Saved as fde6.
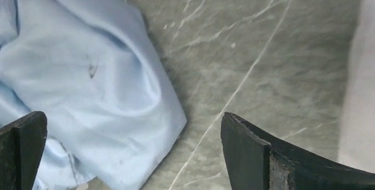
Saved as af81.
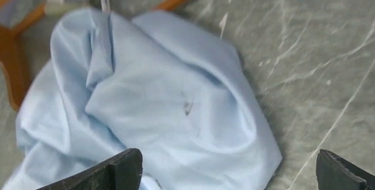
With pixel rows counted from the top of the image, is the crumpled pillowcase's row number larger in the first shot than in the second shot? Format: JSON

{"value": "no"}

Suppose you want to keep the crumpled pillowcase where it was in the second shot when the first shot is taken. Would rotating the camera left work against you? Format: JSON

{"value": "no"}

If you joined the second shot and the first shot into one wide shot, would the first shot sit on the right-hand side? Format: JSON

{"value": "yes"}

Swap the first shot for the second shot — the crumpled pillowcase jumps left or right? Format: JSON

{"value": "right"}

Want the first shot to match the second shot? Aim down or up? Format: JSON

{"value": "up"}

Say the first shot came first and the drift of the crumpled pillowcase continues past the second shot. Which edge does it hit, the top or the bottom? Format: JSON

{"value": "the bottom"}

